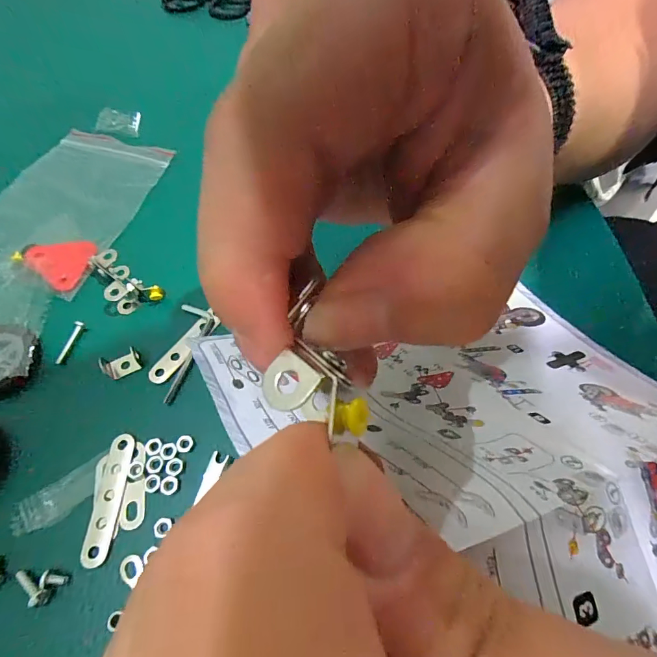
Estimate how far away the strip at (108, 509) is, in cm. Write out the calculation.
Endpoints: (121, 434), (90, 569)
True size ~ 5.6 cm
Apparent size = sqrt((121 - 90)**2 + (569 - 434)**2) = 139 px
Focal length ~ 390 px
Distance from the camera = focal length * true size / apparent size = 390 * 5.6 / 139 = 15.7 cm
